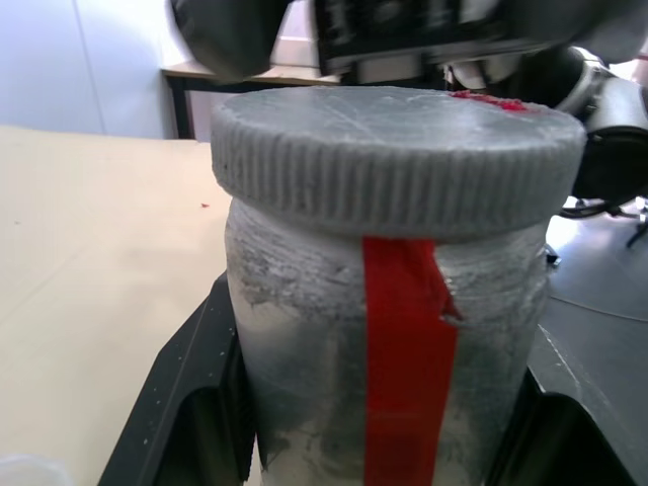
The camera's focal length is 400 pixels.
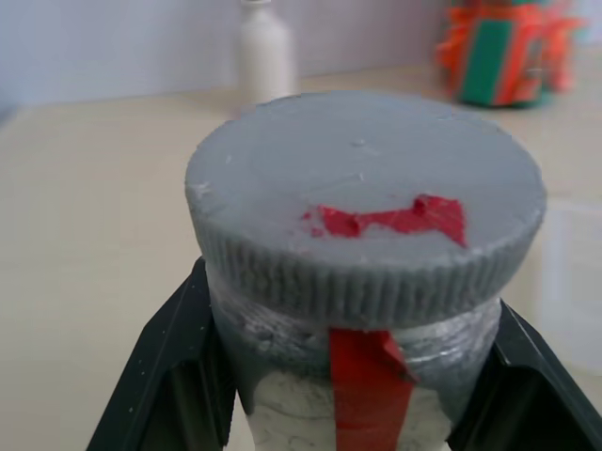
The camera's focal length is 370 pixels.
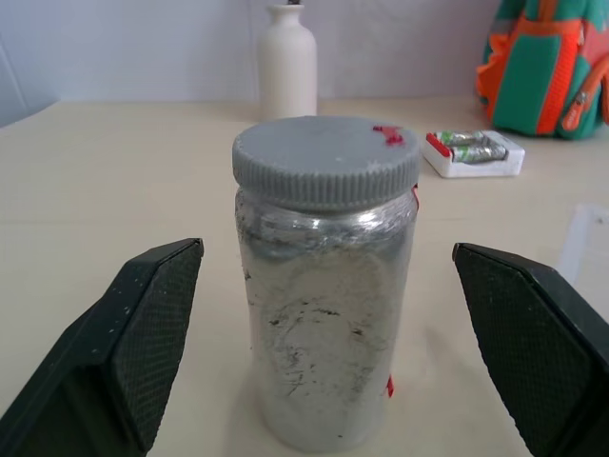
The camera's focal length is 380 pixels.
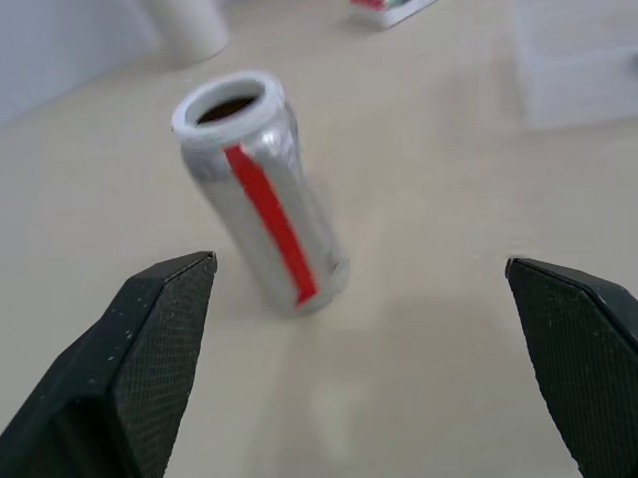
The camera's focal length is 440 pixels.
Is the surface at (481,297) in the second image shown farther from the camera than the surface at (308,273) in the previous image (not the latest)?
No
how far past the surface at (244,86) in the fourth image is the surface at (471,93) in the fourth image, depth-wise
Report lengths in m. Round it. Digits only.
0.12
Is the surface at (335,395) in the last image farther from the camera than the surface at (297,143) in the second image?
Yes
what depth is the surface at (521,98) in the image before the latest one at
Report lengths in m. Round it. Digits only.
0.42
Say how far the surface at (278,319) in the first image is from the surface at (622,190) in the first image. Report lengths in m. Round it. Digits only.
0.32
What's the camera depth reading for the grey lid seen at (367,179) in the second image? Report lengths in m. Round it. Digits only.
0.06
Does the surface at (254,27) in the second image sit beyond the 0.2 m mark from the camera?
Yes
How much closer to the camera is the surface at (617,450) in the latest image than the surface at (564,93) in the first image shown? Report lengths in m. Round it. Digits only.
0.21
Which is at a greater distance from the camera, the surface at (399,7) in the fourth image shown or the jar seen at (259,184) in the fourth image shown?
surface at (399,7) in the fourth image shown
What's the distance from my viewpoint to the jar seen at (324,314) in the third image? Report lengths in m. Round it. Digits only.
0.09
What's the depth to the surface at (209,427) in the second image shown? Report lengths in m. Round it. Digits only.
0.07
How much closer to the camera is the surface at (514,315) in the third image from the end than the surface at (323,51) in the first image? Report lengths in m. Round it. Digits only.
0.05
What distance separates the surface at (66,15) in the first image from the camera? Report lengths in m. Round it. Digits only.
0.82
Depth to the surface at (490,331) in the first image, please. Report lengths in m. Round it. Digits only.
0.06
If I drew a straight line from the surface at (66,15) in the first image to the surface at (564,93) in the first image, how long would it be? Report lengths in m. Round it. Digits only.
0.96
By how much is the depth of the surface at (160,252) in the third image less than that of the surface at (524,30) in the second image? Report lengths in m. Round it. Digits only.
0.32
